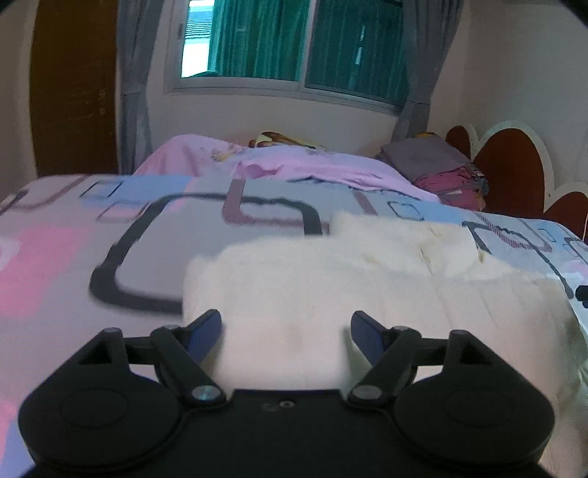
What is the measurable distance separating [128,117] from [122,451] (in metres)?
1.705

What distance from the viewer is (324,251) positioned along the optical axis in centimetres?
27.7

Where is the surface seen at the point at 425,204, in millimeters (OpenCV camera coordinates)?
(282, -94, 519)

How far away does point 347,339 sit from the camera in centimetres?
19.1

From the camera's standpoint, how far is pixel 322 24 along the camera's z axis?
4.168 ft

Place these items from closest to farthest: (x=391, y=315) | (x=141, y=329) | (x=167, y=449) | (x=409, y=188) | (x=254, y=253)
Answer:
(x=167, y=449), (x=141, y=329), (x=391, y=315), (x=254, y=253), (x=409, y=188)

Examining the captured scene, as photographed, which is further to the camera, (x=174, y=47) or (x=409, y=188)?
(x=174, y=47)

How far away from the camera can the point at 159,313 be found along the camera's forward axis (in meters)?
0.212

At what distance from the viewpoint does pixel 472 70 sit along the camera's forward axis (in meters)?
1.300

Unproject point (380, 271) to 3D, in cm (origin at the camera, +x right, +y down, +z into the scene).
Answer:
(9.2, 2.2, 26.7)

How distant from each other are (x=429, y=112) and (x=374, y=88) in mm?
423

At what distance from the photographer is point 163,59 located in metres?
1.202

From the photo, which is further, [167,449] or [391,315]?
[391,315]

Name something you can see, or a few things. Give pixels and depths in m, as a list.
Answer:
- pink sheet (300,166): 0.626 m
- patterned bedspread (92,235): 0.277 m
- scalloped headboard (515,166): 1.072 m
- cream-coloured garment (331,279): 0.246 m

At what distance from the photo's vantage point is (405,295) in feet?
0.794

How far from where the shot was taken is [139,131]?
1.320 metres

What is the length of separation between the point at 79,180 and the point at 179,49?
53.76 inches

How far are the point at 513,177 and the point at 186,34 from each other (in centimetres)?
208.3
